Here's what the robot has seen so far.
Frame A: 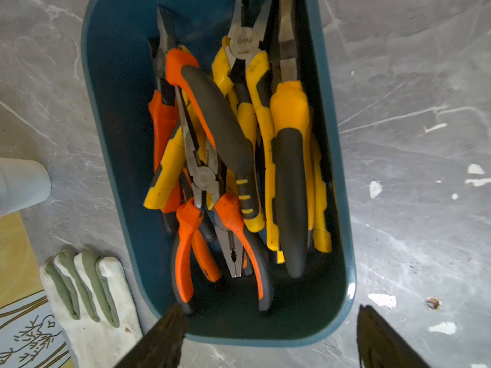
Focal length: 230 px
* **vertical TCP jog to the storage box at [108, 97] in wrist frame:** 68mm up
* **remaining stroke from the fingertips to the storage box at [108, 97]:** 119mm
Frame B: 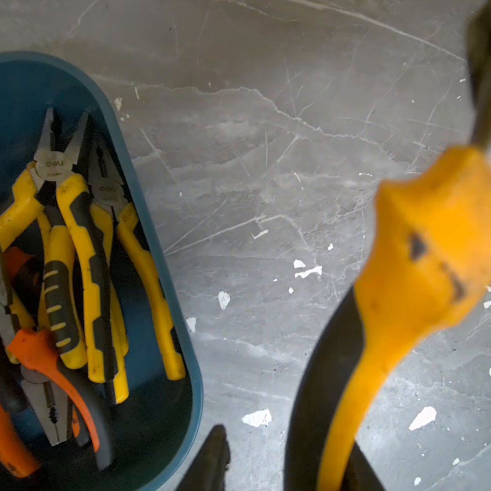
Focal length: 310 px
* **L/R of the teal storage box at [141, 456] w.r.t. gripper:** left
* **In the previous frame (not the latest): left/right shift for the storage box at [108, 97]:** 119mm left
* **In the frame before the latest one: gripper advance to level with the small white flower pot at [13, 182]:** 164mm
